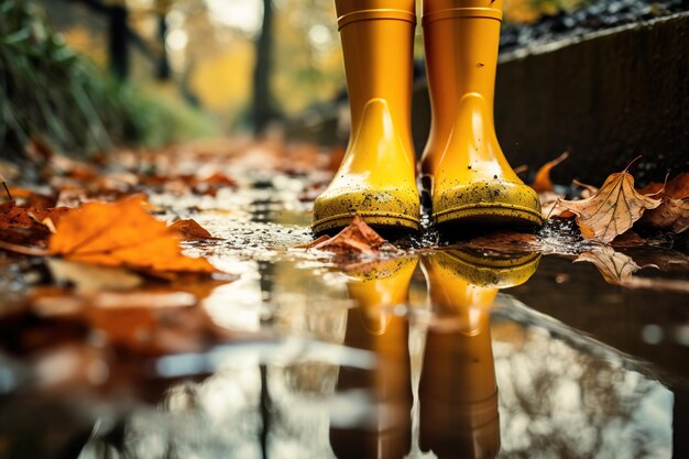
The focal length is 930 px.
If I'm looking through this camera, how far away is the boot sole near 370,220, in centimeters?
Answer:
82.0 centimeters.
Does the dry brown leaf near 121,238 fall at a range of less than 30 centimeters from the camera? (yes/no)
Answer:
No.
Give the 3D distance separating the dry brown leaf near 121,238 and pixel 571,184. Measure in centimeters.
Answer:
76.3 centimeters.
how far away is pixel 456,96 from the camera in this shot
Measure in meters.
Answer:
0.935 meters.
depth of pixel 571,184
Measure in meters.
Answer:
1.230 meters.
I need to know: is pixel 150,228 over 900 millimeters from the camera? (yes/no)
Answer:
No.
